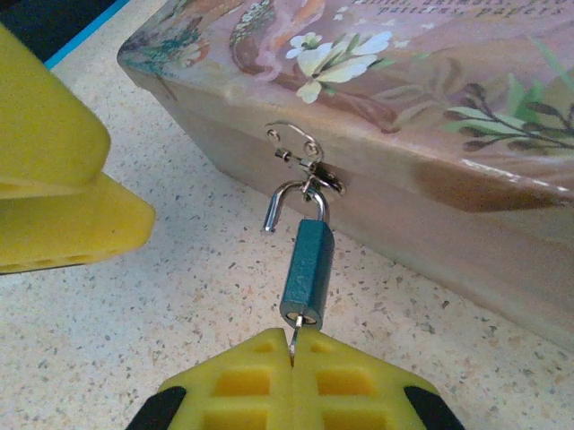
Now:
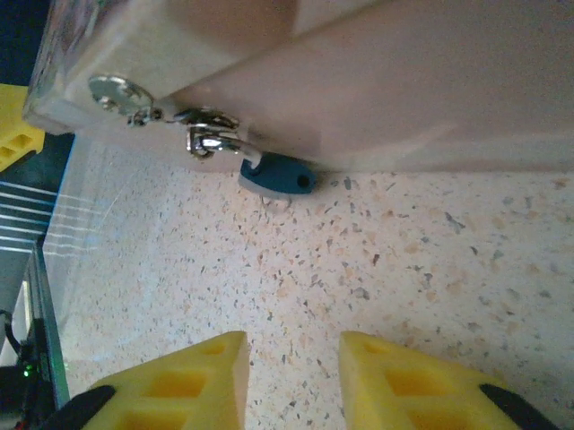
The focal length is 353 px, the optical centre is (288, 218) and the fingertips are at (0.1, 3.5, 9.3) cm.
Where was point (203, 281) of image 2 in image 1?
[230, 276]
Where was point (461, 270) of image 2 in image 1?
[520, 331]
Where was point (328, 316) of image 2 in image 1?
[389, 340]
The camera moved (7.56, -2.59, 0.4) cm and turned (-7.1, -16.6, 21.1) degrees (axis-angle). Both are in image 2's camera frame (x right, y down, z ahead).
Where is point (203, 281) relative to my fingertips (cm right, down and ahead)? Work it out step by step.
Same point in image 1: (230, 276)
Lens distortion: small
With the camera's turn undone = (230, 276) rotated by (7.1, 16.6, -21.1) degrees = (348, 231)
Shift in x = 348 - 203 = 145 px
Pixels from centre = 348 - 288 = 60 px
Depth = (focal length * move right - pixels from centre * move ahead) / shift = (353 * 7.56 - 60 * 0.4) / 145 = (2668.68 - 24) / 145 = 2644.68 / 145 = 18.2 cm
Right of the camera = (x - centre x) * depth / focal length = (203 - 288) * 18.2 / 353 = -4.4 cm
Down from the camera = (y - centre y) * depth / focal length = (281 - 218) * 18.2 / 353 = 3.2 cm
From the fingertips = (right, down, depth) - fingertips = (-4.4, 3.2, 18.2) - (0.1, 3.5, 9.3) = (-4.5, -0.3, 8.9) cm
If I closed now, would that point be between the fingertips? no
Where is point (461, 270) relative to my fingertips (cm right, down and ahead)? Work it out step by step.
Same point in image 1: (520, 331)
Lens distortion: small
With the camera's turn undone = (520, 331) rotated by (7.1, 16.6, -21.1) degrees = (726, 174)
Shift in x = 726 - 461 = 265 px
Pixels from centre = 726 - 288 = 438 px
Depth = (focal length * move right - pixels from centre * move ahead) / shift = (353 * 7.56 - 438 * 0.4) / 265 = (2668.68 - 175.2) / 265 = 2493.48 / 265 = 9.4 cm
Right of the camera = (x - centre x) * depth / focal length = (461 - 288) * 9.4 / 353 = 4.6 cm
Down from the camera = (y - centre y) * depth / focal length = (270 - 218) * 9.4 / 353 = 1.4 cm
From the fingertips = (right, down, depth) - fingertips = (4.6, 1.4, 9.4) - (0.1, 3.5, 9.3) = (4.5, -2.1, 0.1) cm
If I closed now, would that point be between the fingertips? maybe
